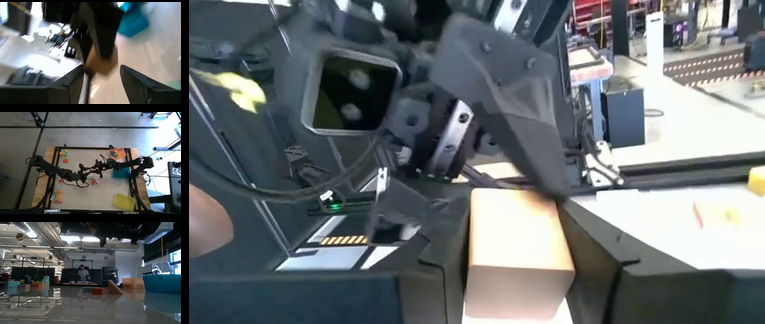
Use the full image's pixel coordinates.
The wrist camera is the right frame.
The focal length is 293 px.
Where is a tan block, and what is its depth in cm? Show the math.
Position in the image: (517, 256)
Opposite edges: (468, 252), (571, 259)
Size in pixels = √((571 - 468)² + (259 - 252)²) = 103 px
Actual size ≈ 2.9 cm
Depth = focal length · actual size / size in pixels = 293 · 2.9 / 103 = 8.2 cm
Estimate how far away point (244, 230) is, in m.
1.535
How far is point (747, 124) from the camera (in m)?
2.085
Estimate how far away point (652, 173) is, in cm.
50.9
